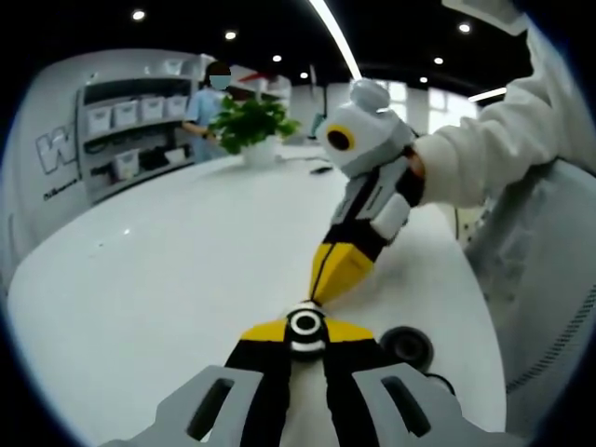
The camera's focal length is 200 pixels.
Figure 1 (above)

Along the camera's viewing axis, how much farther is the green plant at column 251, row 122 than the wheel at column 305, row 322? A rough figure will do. 51 centimeters.
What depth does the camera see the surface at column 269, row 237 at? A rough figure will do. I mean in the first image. 26 centimeters.
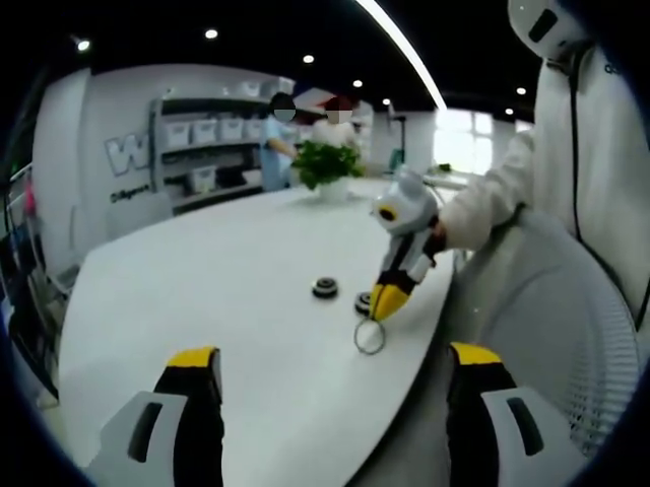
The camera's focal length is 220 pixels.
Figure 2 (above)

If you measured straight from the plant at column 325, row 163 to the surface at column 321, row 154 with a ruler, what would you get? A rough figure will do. 5 centimeters.
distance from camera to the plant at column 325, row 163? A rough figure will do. 90 centimeters.
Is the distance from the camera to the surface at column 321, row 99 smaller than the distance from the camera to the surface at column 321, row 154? No.
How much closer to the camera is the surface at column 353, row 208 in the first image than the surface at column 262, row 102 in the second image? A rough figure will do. 193 centimeters.
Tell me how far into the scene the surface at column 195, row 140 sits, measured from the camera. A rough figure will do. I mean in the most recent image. 166 centimeters.
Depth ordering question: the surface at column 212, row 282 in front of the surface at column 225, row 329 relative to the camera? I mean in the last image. No.
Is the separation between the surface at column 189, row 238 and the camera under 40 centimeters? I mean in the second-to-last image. Yes.
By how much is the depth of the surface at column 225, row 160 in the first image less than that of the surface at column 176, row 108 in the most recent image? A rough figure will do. 44 centimeters.
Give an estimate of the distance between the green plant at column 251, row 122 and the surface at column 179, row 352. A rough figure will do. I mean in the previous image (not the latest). 71 centimeters.
